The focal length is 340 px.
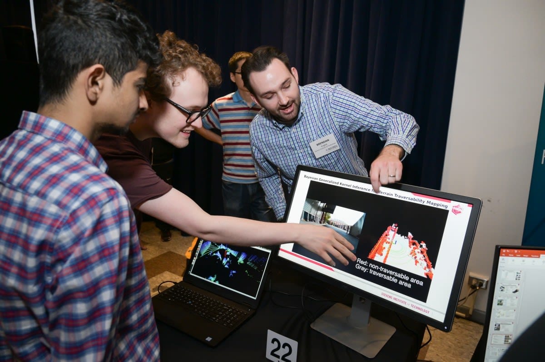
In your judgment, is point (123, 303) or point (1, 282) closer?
point (1, 282)

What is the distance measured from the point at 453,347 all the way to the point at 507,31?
72.9 inches

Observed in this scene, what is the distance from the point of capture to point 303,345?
951 millimetres

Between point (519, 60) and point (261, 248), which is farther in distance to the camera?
point (519, 60)

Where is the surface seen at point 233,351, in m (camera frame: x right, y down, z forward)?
(-0.11, 0.47, 0.92)

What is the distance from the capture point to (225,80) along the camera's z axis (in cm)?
334

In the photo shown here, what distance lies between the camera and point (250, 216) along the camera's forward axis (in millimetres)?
2977

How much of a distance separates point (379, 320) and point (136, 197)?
83cm

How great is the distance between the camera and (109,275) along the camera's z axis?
0.53m

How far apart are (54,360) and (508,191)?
233cm

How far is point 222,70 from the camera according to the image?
10.7ft

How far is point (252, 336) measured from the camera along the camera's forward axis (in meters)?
0.98

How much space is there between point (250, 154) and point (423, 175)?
1.30 meters

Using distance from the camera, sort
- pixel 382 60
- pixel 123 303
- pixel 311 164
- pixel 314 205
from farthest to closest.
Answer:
1. pixel 382 60
2. pixel 311 164
3. pixel 314 205
4. pixel 123 303

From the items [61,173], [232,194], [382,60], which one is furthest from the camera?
[232,194]

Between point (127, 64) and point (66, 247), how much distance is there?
0.36m

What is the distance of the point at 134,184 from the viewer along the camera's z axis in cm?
89

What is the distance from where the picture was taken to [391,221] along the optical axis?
0.94 metres

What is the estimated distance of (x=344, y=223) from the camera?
40.4 inches

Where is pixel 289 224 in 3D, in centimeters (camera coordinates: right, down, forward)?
(5, 13, 99)

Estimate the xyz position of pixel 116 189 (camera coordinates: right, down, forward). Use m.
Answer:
(-0.26, 0.01, 0.56)

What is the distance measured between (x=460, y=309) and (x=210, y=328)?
79.0 inches
